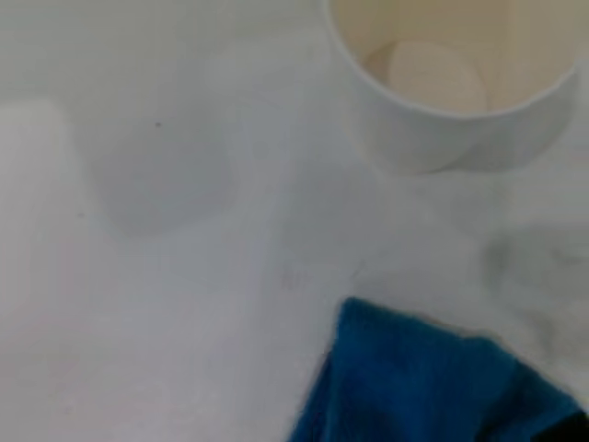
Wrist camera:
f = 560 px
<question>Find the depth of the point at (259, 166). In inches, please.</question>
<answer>approx. 8.7 in</answer>
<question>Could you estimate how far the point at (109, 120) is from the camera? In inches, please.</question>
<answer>approx. 9.0 in</answer>
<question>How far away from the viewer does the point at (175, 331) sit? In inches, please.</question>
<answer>approx. 8.2 in</answer>
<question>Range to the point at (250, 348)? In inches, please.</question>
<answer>approx. 8.1 in</answer>
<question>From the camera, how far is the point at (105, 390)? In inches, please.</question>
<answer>approx. 8.1 in</answer>
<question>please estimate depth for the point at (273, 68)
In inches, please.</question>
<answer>approx. 9.1 in</answer>
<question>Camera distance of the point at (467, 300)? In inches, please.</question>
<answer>approx. 8.1 in</answer>
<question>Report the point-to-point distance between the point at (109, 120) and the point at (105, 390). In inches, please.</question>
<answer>approx. 4.2 in</answer>
